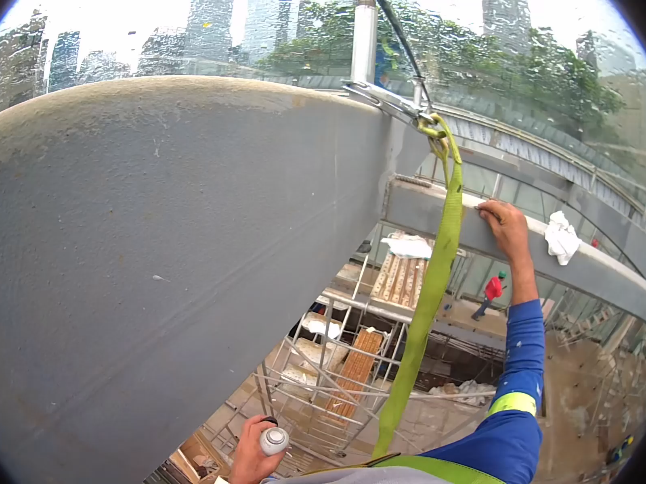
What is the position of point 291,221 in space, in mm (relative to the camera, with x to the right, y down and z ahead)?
(-26, -17, 209)

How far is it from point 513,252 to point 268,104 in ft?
1.50

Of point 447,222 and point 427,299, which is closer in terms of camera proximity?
point 447,222

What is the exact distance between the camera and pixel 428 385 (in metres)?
7.11

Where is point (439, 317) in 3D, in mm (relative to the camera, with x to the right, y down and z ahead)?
(2910, 1867, 5499)

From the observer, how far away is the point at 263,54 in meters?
1.02

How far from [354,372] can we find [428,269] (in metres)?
3.21

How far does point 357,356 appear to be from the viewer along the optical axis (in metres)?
3.36

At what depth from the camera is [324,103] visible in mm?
199

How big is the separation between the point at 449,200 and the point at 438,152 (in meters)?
0.10

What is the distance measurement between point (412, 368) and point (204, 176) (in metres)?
0.54

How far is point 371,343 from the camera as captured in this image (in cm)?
344.4

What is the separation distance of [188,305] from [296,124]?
0.14 meters

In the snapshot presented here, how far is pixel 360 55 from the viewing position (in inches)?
14.79

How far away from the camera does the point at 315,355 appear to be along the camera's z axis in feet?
8.16

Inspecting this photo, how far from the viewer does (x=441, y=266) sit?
1.267 feet

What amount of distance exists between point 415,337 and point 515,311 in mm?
208

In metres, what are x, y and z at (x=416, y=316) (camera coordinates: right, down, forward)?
(0.180, 0.142, 0.438)

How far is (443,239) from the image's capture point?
0.36m
